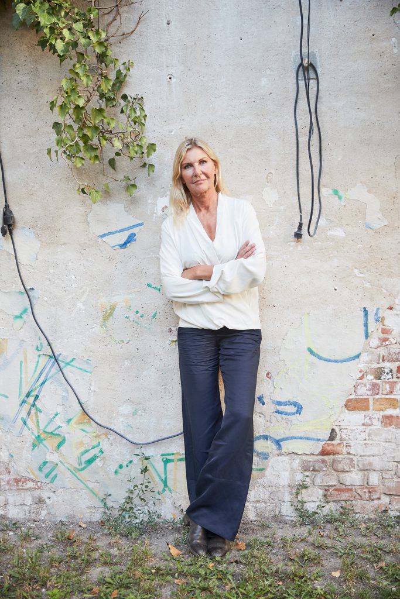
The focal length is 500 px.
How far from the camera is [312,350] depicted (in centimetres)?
295

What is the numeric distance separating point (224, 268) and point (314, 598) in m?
1.55

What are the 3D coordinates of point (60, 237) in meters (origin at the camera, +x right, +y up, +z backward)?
(-0.85, 0.38, -3.08)

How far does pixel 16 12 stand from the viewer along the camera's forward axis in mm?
2957

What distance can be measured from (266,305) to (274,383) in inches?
18.1

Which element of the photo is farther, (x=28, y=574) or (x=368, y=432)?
(x=368, y=432)

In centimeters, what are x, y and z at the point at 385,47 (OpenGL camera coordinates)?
(106, 144, -287)

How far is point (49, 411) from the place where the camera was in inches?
121

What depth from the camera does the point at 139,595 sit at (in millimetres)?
2240

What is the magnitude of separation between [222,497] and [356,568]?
0.71 metres

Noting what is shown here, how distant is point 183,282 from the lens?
8.76ft

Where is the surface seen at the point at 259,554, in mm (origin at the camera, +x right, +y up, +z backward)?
(294, -1269, -2512)

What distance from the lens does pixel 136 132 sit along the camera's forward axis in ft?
9.68

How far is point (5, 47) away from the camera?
121 inches

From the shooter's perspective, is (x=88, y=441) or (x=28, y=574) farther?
(x=88, y=441)

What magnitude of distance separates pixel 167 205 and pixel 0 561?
6.90 feet

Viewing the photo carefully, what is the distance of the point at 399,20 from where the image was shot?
9.39 ft

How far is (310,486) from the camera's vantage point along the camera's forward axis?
294cm

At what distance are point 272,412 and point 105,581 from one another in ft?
4.09

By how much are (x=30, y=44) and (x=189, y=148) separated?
123 centimetres
